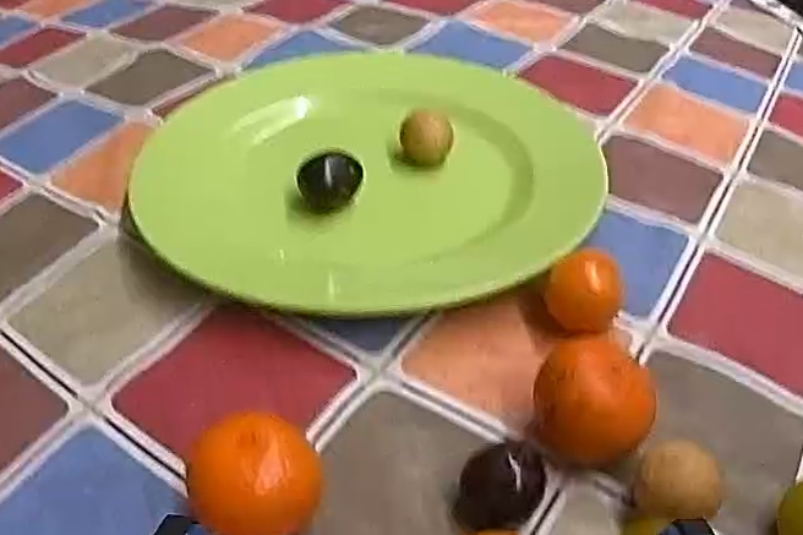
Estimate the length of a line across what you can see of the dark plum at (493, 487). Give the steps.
Real size ≈ 2.7 cm
Opposite edges: (455, 487), (546, 487)
Apparent size = 546 - 455 = 91 px
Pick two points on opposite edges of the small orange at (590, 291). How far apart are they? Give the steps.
Real size ≈ 3.2 cm
Opposite edges: (544, 312), (621, 278)
Apparent size = √((621 - 544)² + (312 - 278)²) = 84 px
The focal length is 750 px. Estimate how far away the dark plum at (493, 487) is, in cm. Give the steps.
Distance from the camera = focal length × real size / apparent size = 750 × 2.7 / 91 = 22.3 cm
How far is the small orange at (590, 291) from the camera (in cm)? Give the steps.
Distance from the camera = focal length × real size / apparent size = 750 × 3.2 / 84 = 28.6 cm
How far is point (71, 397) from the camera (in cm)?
25.3
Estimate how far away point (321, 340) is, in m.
0.28
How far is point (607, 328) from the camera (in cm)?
28.2
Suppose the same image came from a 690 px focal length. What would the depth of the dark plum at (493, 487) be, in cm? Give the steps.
Distance from the camera = focal length × real size / apparent size = 690 × 2.7 / 91 = 20.5 cm
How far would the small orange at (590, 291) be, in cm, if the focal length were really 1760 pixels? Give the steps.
Distance from the camera = focal length × real size / apparent size = 1760 × 3.2 / 84 = 67.0 cm
